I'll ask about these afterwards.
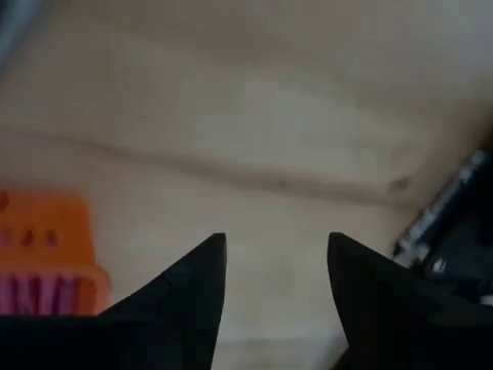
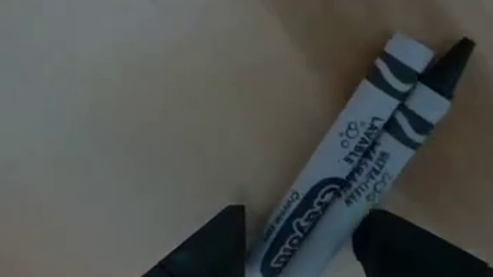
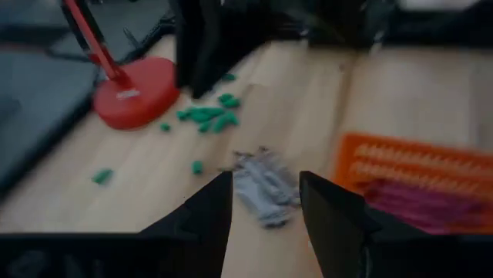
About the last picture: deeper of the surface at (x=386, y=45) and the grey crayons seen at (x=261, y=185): surface at (x=386, y=45)
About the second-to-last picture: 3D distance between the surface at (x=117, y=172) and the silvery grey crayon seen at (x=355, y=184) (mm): 54
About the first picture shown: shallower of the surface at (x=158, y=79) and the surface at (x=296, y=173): surface at (x=158, y=79)
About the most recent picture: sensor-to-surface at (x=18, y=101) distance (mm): 2040
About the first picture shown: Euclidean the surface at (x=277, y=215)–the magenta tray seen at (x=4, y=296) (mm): 132
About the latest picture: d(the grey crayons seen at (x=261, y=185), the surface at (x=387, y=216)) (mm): 208
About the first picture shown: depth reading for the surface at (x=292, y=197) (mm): 180
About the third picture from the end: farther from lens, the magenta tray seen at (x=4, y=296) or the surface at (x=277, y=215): surface at (x=277, y=215)
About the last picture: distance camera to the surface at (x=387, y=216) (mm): 68
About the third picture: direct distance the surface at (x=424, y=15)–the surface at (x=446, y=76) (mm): 115
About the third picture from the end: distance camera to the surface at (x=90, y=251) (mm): 135
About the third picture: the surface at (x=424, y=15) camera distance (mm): 364
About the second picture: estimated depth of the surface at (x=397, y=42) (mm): 91
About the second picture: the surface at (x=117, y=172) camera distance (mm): 110
